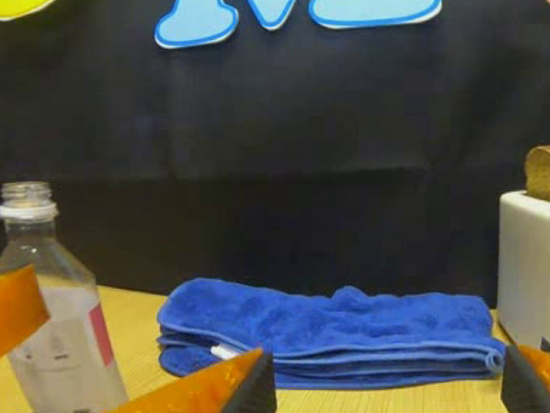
Query: How far away from the viewer does pixel <297, 160> sit (mm)? Use a full sentence.
Result: Relative to the camera, pixel <297, 160> sits at a depth of 485 mm.
Query: Give the 3D distance separating pixel <53, 69> and pixel <290, 256>. Report lengths in mm. Use a full sentence.
Result: Taking depth into account, pixel <53, 69> and pixel <290, 256> are 430 mm apart.
Query: What's the length of the vector from pixel <297, 160> to pixel <325, 189> (mm)? Use a full sentence.
Result: The distance of pixel <297, 160> from pixel <325, 189> is about 45 mm.
Query: Which would the camera see as farther away: pixel <169, 159> or pixel <80, 383>? Use a full sentence.
Result: In terms of distance to the camera, between pixel <169, 159> and pixel <80, 383> the larger belongs to pixel <169, 159>.
Query: I want to know how far pixel <53, 69> is from the camera. Report lengths in mm. Use a full sentence.
Result: The distance from the camera to pixel <53, 69> comes out to 563 mm.
Query: please estimate depth for pixel <325, 189>
Report lengths in mm. Use a full sentence.
Result: The distance between the lens and pixel <325, 189> is 485 mm.
Query: What depth would a depth sensor at the camera report for pixel <290, 256> (mm)? Use a full sentence.
Result: The estimated depth of pixel <290, 256> from the camera is 509 mm.
